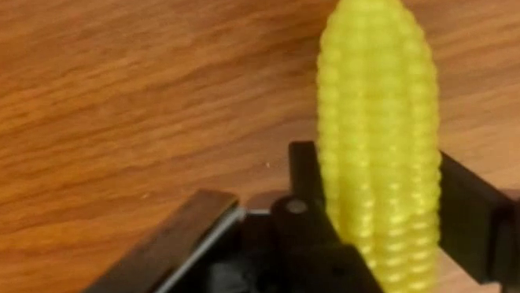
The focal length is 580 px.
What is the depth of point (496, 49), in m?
0.19
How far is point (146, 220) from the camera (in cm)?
22.1
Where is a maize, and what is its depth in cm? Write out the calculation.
Position in the image: (376, 87)
Edge pixels: (317, 143), (438, 143)
Size in pixels = 438 - 317 = 121 px
True size ≈ 3.0 cm
Depth = focal length * true size / size in pixels = 580 * 3.0 / 121 = 14.4 cm
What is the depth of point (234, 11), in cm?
18.4
